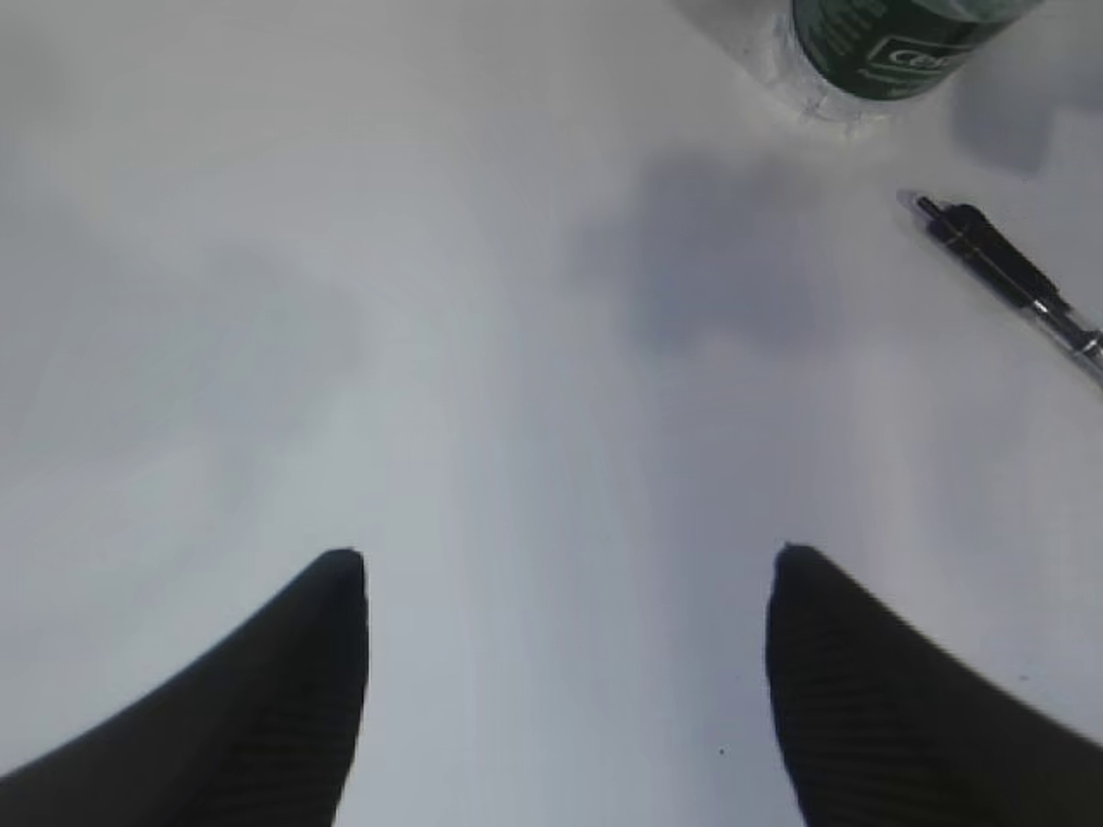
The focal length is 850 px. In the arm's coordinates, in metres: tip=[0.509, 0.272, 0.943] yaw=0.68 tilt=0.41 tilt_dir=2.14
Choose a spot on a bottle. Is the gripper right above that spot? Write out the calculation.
Bottle: at (848, 59)
Going straight down, the gripper lands at: (535, 498)
Error right in the image ≈ 0.094 m
Error up in the image ≈ 0.140 m
Image right, in the arm's axes = (cos(yaw), sin(yaw)) = (cos(0.68), sin(0.68)) = (0.778, 0.629)
Image up, in the arm's axes = (-sin(yaw), cos(yaw)) = (-0.629, 0.778)
Move = error right · image right + error up · image up = 0.094 · (0.778, 0.629) + 0.140 · (-0.629, 0.778) = (-0.015, 0.168) m
Target = tip + move = (0.509, 0.272) + (-0.015, 0.168) = (0.494, 0.440) m
Length of the move = √((-0.015)² + 0.168²) = 0.169 m
Lined up (within 0.02 m)? 0.169 ≥ 0.02, so no
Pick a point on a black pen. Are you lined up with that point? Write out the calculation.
Black pen: at (959, 228)
Going straight down, the gripper lands at: (535, 498)
Error right in the image ≈ 0.144 m
Error up in the image ≈ 0.095 m
Image right, in the arm's axes = (cos(yaw), sin(yaw)) = (cos(0.68), sin(0.68)) = (0.778, 0.629)
Image up, in the arm's axes = (-sin(yaw), cos(yaw)) = (-0.629, 0.778)
Move = error right · image right + error up · image up = 0.144 · (0.778, 0.629) + 0.095 · (-0.629, 0.778) = (0.052, 0.164) m
Target = tip + move = (0.509, 0.272) + (0.052, 0.164) = (0.561, 0.436) m
Length of the move = √(0.052² + 0.164²) = 0.172 m
Lined up (within 0.02 m)? 0.172 ≥ 0.02, so no
